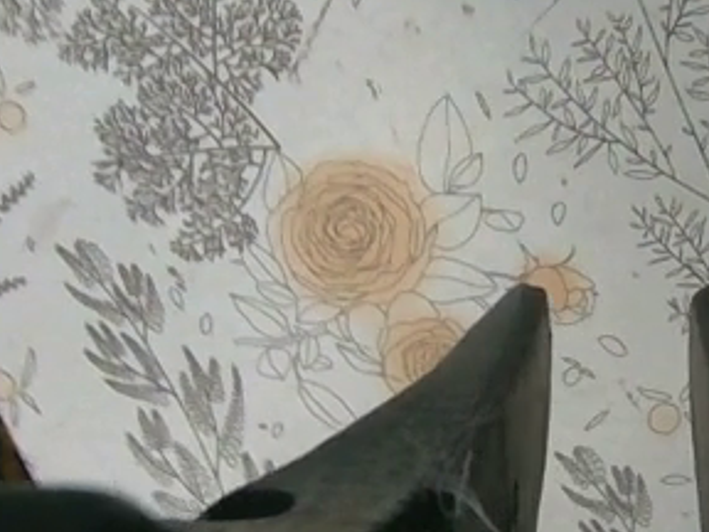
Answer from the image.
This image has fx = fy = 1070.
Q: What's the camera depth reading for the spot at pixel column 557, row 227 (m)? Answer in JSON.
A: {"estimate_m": 0.28}
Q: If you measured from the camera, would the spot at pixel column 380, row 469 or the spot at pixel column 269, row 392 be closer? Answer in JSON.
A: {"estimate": "spot at pixel column 380, row 469"}
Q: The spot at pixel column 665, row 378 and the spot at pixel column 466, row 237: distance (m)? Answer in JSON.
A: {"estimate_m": 0.07}
